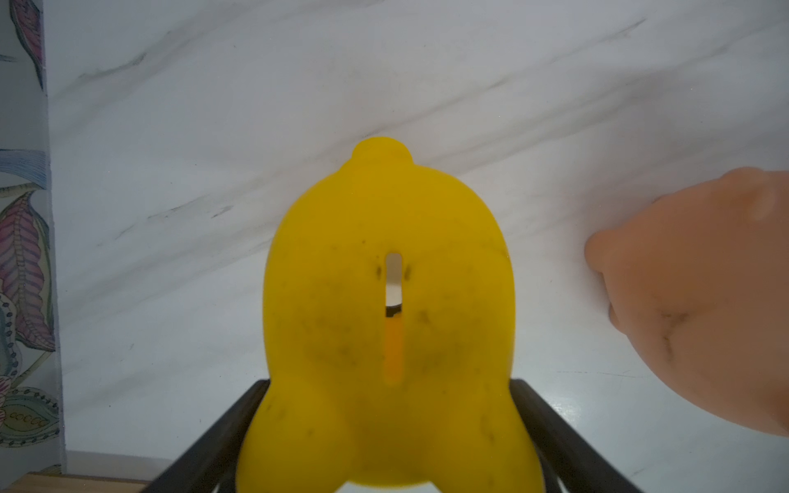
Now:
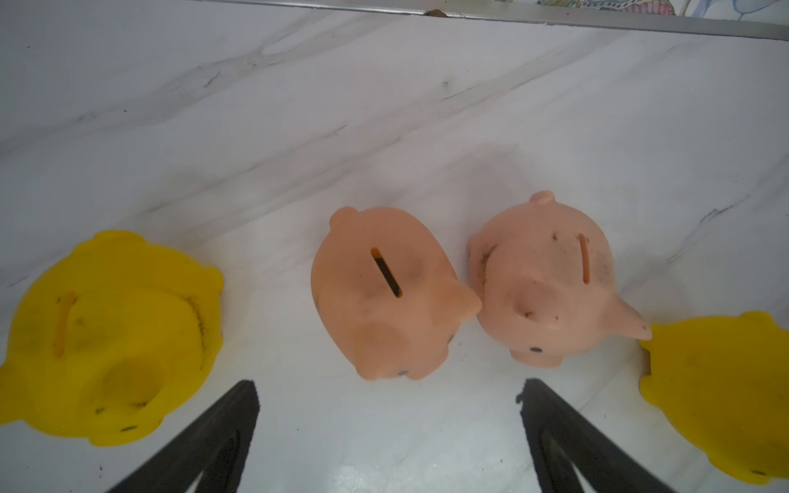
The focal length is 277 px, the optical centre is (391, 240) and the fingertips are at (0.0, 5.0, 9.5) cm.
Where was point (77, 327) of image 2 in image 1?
[421, 327]
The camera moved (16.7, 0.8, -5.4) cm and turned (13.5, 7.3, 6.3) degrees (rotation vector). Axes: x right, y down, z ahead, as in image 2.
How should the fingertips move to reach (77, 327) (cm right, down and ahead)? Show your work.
Same point in image 1: (421, 327)
Lens distortion: small
With the camera's turn undone = (421, 327) rotated by (-13.5, -7.3, -6.3) degrees = (401, 402)
Shift in x = 401 - 77 = 324 px
Pixels from centre = 401 - 391 = 10 px
Depth = (focal length * move right - pixels from centre * move ahead) / shift = (277 * 16.7 - 10 * (-5.4)) / 324 = (4625.9 - (-54)) / 324 = 4679.9 / 324 = 14.4 cm
Right of the camera ≈ -16.4 cm
Down from the camera ≈ 4.3 cm
Offset = (right, down, depth) - fingertips = (-16.4, 4.3, 14.4) - (0.0, 5.0, 9.5) = (-16.4, -0.7, 4.9) cm
Would the fingertips close on that exact spot? no
